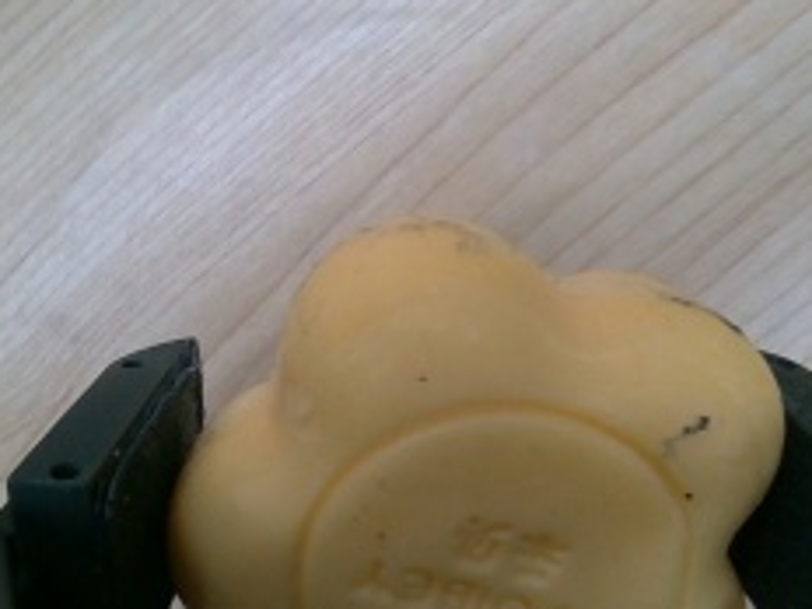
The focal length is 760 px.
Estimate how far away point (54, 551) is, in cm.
6.5
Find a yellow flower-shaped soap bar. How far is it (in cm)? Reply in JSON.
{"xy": [467, 495], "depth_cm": 6.1}
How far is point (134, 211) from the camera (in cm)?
13.6
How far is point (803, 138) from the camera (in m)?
0.134
